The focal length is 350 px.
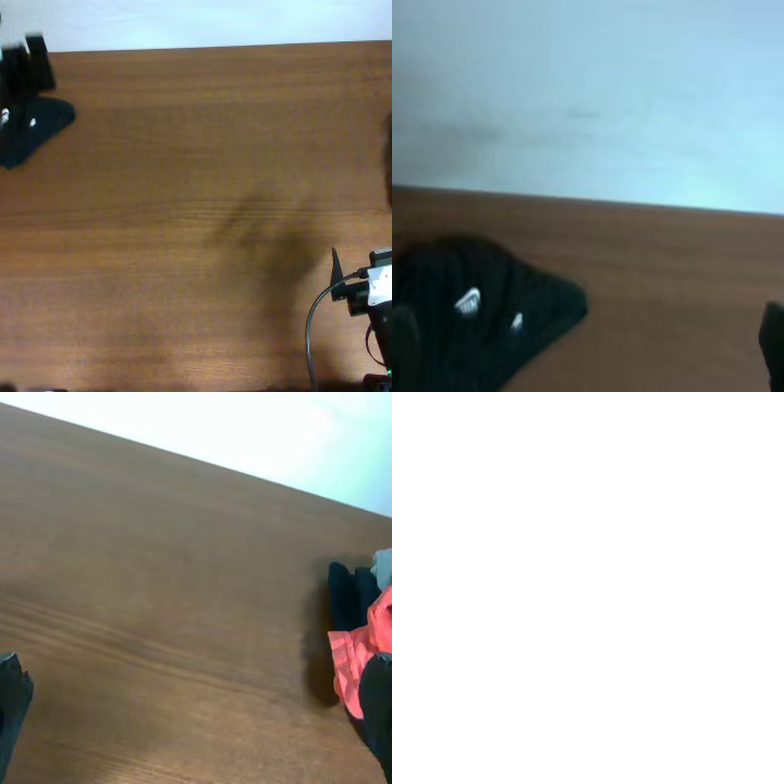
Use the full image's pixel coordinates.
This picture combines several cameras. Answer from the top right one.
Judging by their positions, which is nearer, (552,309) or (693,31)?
(693,31)

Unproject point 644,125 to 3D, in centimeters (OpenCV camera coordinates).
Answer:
(6.6, -8.3, 42.0)

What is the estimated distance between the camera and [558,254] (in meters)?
0.490

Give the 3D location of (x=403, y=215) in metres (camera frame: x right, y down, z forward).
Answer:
(-0.271, 0.030, 0.519)

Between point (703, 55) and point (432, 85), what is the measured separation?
0.958 feet

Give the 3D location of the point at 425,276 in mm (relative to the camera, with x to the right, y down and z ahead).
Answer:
(-198, 99, 430)

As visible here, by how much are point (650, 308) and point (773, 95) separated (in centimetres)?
28.8

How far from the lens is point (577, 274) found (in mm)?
473

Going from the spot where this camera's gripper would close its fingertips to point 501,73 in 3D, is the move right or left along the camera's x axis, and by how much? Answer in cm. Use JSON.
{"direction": "left", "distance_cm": 9.3}

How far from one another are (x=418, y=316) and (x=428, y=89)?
0.863ft

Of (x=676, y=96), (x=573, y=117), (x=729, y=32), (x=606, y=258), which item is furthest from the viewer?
(x=606, y=258)

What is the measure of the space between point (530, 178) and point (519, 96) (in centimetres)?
14.9

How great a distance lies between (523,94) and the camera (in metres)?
0.397

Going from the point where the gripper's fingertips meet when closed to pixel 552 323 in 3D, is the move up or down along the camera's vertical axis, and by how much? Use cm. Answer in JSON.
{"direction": "down", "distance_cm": 11.8}

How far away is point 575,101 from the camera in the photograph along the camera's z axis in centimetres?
40.0

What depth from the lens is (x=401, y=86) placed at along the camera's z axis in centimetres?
40.3

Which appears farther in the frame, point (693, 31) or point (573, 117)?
point (573, 117)

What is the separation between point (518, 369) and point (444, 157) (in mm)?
295

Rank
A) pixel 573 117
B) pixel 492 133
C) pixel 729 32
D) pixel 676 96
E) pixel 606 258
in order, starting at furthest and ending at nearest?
pixel 606 258, pixel 492 133, pixel 573 117, pixel 676 96, pixel 729 32

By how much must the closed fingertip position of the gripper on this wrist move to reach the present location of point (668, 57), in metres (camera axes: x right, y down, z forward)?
(0.080, -0.171, 0.252)

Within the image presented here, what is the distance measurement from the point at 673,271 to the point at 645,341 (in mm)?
102

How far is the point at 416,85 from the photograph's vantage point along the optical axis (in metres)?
0.400

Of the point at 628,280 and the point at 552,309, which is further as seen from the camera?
the point at 628,280

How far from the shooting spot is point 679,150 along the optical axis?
0.450 m

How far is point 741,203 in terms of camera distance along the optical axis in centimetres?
53.0

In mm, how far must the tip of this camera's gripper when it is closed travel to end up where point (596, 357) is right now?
354

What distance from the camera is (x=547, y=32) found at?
13.25 inches
